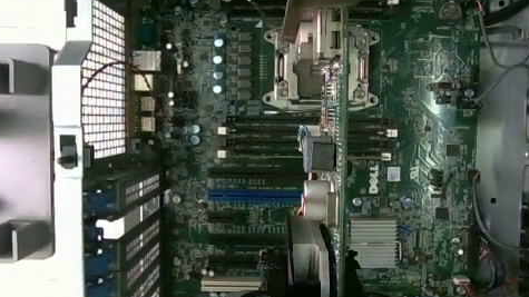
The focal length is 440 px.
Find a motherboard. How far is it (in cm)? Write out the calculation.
Location: (232, 102)
Edge pixels: (142, 136), (475, 132)
Span in pixels = sqrt((475 - 142)^2 + (136 - 132)^2) = 333 px
Actual span ≈ 30.1 cm
Depth = focal length * actual span / span in pixels = 440 * 30.1 / 333 = 39.8 cm
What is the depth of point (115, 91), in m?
0.34
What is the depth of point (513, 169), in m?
0.41
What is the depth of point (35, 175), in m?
0.42
